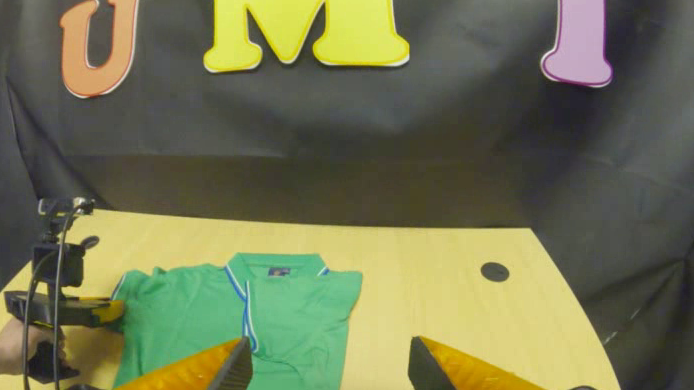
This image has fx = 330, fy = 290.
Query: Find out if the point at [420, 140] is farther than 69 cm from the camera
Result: no
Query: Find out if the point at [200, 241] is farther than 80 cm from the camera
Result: no
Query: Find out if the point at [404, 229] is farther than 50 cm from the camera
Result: yes
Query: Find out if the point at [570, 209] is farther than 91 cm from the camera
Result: no
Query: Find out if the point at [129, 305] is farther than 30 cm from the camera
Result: yes
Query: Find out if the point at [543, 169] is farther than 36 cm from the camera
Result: yes
